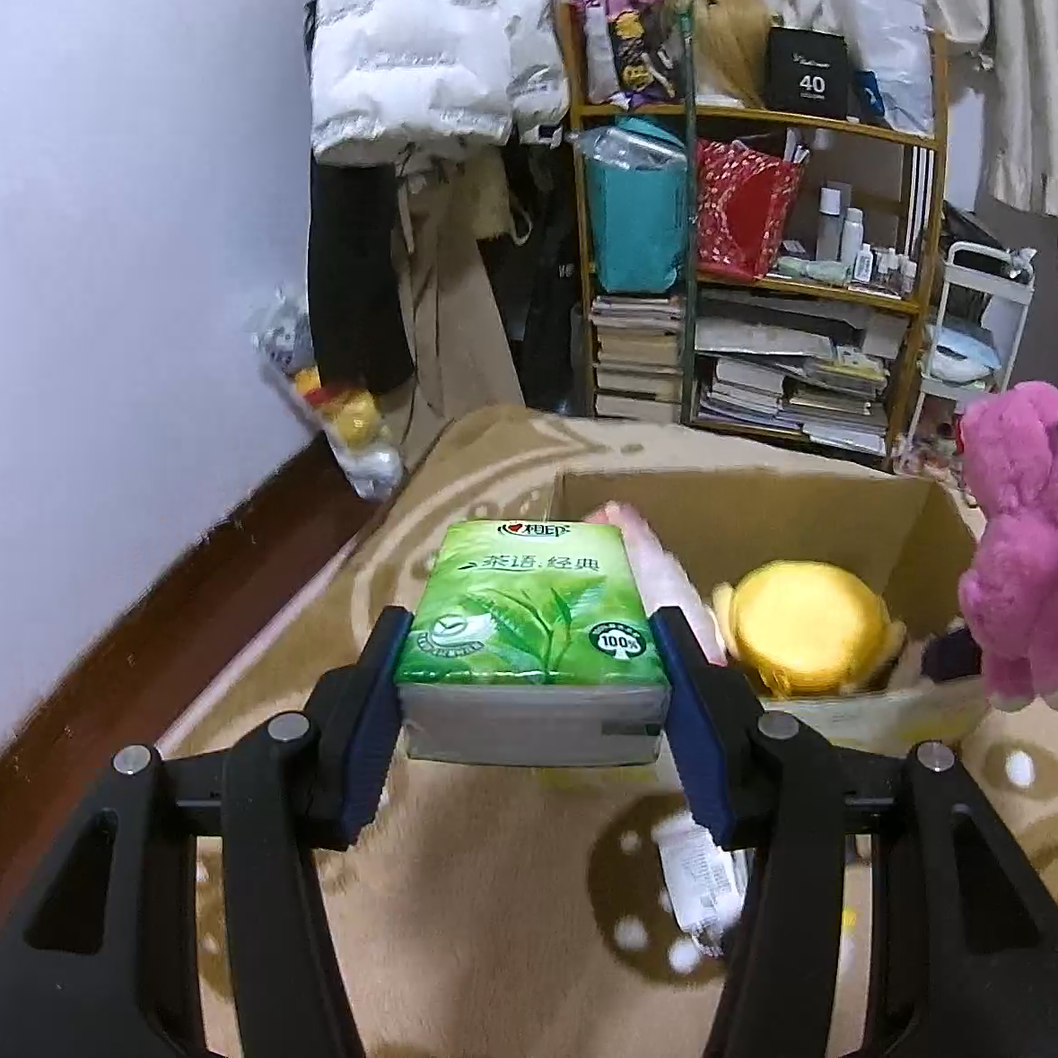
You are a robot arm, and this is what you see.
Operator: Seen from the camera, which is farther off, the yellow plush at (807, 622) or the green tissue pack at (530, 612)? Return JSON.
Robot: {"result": "yellow plush"}
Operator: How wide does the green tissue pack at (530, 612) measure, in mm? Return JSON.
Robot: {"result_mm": 49}
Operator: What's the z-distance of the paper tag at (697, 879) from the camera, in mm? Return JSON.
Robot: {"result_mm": 217}
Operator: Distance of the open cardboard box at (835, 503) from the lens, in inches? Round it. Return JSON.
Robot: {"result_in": 12}
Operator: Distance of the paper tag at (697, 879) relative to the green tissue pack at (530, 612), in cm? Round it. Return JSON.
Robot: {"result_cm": 22}
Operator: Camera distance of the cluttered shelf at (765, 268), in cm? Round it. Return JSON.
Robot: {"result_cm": 92}
